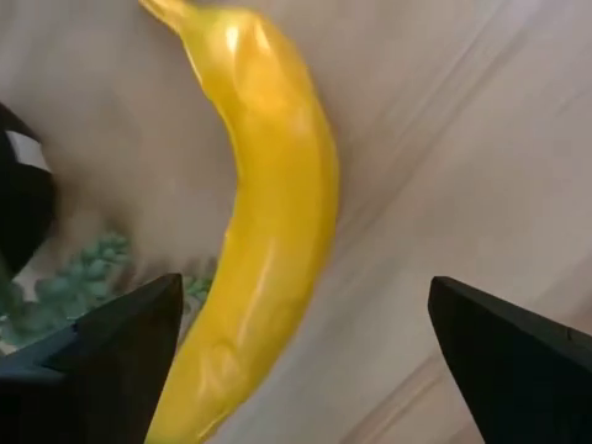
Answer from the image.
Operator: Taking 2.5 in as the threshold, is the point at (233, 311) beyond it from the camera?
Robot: yes
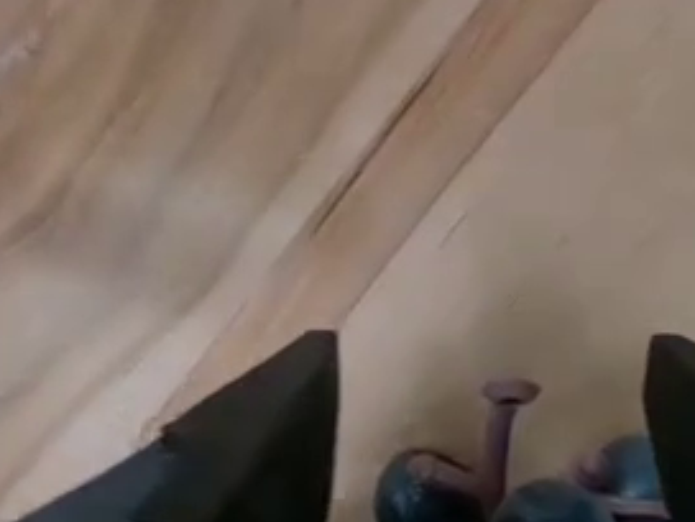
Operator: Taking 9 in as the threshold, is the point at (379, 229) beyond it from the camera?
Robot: no
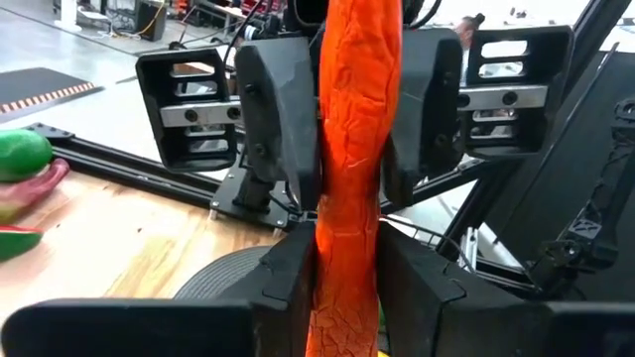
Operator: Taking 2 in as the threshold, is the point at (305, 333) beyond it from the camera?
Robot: yes
